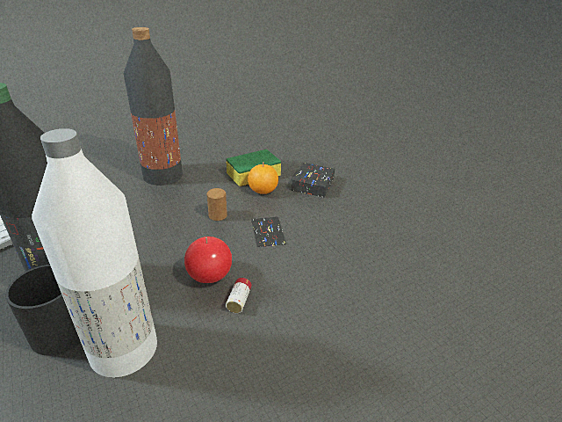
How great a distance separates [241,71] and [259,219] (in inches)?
39.01

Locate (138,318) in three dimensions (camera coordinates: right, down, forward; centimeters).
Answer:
(-17.1, 12.9, 48.4)

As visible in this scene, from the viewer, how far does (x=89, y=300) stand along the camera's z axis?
16.93 inches

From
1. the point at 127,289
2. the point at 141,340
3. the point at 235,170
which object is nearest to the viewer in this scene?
the point at 127,289

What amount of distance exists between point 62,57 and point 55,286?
1463 mm

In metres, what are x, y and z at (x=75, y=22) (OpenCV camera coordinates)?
(-1.145, -1.052, 2.252)

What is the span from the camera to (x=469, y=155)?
1.062 metres

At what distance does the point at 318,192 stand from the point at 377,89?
783mm

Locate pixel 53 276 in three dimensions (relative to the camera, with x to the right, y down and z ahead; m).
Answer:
(-0.312, 0.089, 0.552)

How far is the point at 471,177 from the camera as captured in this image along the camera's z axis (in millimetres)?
966

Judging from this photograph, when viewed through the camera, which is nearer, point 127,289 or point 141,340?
point 127,289

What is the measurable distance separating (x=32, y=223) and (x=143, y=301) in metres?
0.189

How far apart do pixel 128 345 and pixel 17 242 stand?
8.63 inches

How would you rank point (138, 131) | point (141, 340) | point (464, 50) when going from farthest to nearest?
1. point (464, 50)
2. point (138, 131)
3. point (141, 340)

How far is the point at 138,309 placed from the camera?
18.87 inches

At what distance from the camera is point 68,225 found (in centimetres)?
37.7

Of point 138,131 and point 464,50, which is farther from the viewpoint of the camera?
point 464,50

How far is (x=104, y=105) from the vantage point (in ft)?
4.140

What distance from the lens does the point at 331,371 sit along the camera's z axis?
52.9 cm

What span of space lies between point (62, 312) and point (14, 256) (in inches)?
10.16

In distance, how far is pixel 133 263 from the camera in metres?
0.451

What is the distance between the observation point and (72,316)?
1.500 ft

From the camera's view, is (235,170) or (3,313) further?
(235,170)
